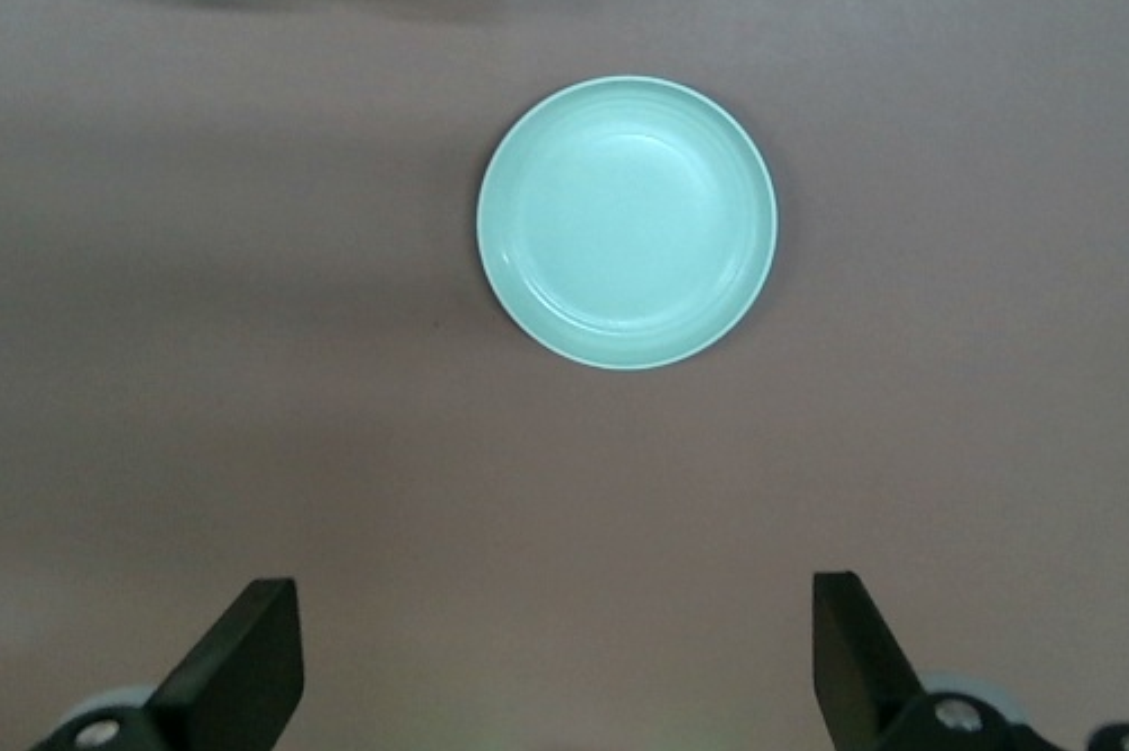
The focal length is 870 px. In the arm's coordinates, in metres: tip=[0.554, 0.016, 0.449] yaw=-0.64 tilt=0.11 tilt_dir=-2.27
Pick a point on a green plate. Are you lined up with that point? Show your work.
Green plate: pixel (628, 219)
Going straight down, the gripper lands at: (611, 187)
Gap right in the picture ~ 0.011 m
Gap up in the picture ~ -0.022 m
Picture right, in the arm's axes = (cos(yaw), sin(yaw)) = (cos(-0.64), sin(-0.64)) = (0.802, -0.597)
Picture up, in the arm's axes = (-sin(yaw), cos(yaw)) = (0.597, 0.802)
Move = gap right * picture right + gap up * picture up = 0.011 * (0.802, -0.597) + (-0.022) * (0.597, 0.802) = (-0.004, -0.024) m
Goal = tip + move = (0.554, 0.016) + (-0.004, -0.024) = (0.550, -0.008) m
Distance to move = sqrt((-0.004)**2 + (-0.024)**2) = 0.024 m
Lined up (within 0.02 m)? 0.024 >= 0.02, so no
